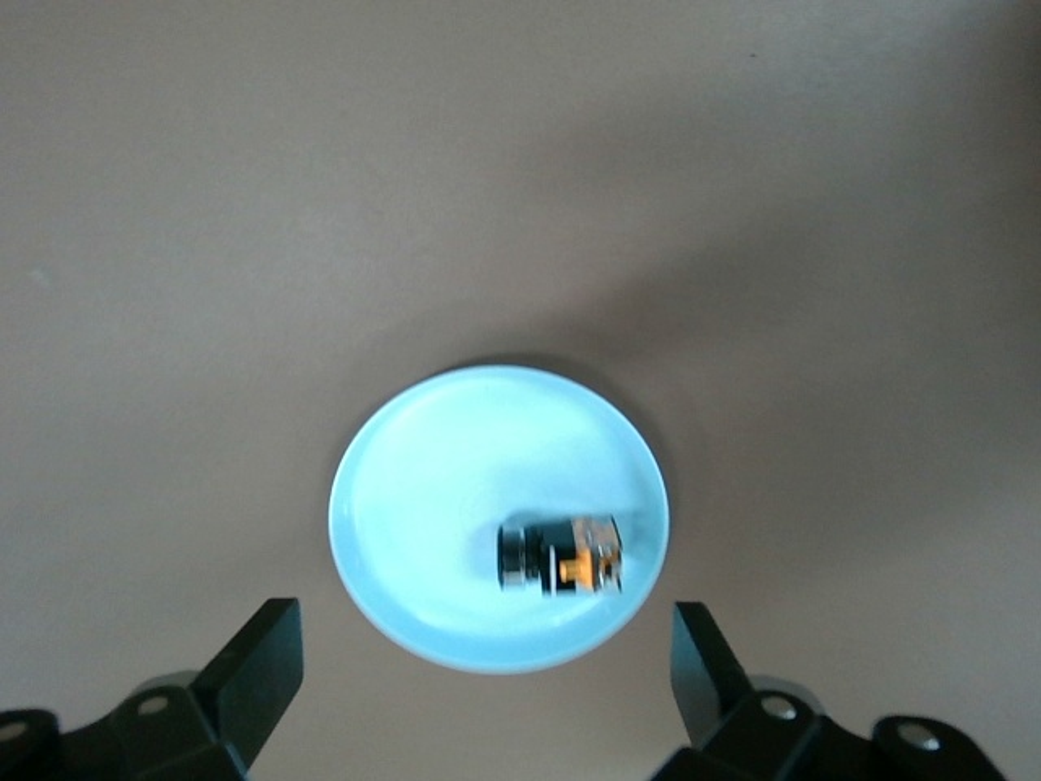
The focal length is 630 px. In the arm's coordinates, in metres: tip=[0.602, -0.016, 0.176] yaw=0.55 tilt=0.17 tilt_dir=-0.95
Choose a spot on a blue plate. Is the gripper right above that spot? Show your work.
Blue plate: at (479, 448)
Spot straight below the gripper: (502, 426)
Gap right in the image: about -0.014 m
Gap up in the image: about -0.013 m
Image right, in the arm's axes = (cos(yaw), sin(yaw)) = (cos(0.55), sin(0.55)) = (0.853, 0.523)
Image up, in the arm's axes = (-sin(yaw), cos(yaw)) = (-0.523, 0.853)
Move = gap right * image right + gap up * image up = -0.014 * (0.853, 0.523) + (-0.013) * (-0.523, 0.853) = (-0.005, -0.018) m
Goal = tip + move = (0.602, -0.016) + (-0.005, -0.018) = (0.597, -0.034) m
Length of the move = sqrt((-0.005)^2 + (-0.018)^2) = 0.019 m
Lined up (within 0.02 m)? 0.019 < 0.02, so yes
